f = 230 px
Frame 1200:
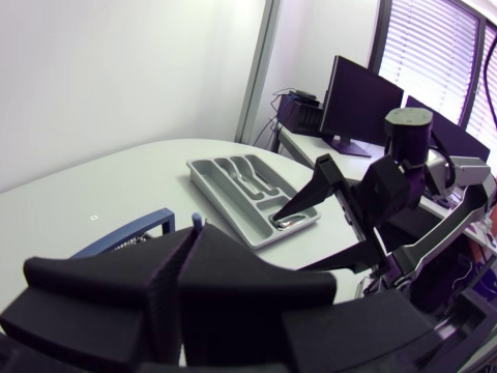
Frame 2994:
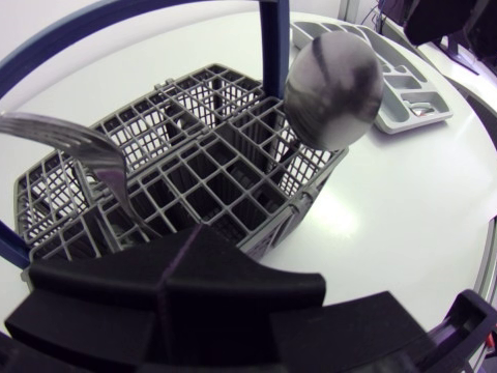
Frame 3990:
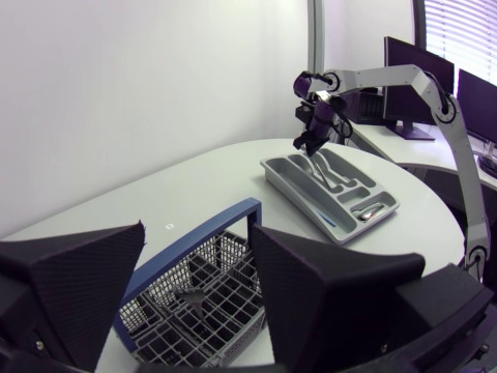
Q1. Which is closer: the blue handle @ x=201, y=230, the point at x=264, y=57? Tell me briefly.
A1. The blue handle @ x=201, y=230 is closest.

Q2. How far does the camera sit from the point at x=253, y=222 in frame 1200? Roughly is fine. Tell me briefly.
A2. It's roughly 62 centimeters from the lens.

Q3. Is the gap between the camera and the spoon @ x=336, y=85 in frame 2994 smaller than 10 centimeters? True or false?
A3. True.

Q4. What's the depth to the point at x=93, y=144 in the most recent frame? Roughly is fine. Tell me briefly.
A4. I'd say 56 centimeters.

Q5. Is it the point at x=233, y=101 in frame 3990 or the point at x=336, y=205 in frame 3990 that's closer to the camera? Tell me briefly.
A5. The point at x=336, y=205 in frame 3990, I think.

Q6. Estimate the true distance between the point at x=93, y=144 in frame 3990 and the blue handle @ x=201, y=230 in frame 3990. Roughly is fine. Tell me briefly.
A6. Estimated: 54 centimeters.

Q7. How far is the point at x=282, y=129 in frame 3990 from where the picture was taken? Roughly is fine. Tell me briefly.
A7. Depth: 128 centimeters.

